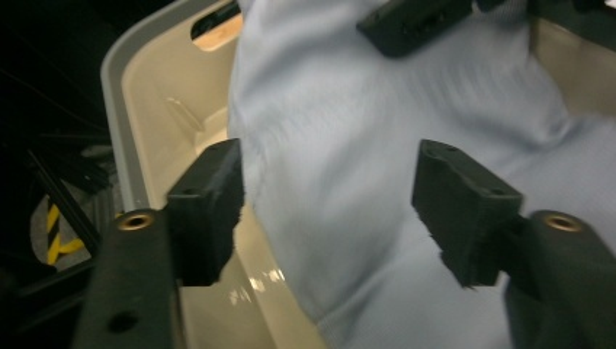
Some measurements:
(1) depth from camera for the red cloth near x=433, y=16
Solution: no red cloth visible
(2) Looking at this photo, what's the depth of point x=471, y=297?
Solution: 5.3 inches
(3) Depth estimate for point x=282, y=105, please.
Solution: 5.9 inches
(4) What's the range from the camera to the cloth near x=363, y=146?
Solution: 5.6 inches
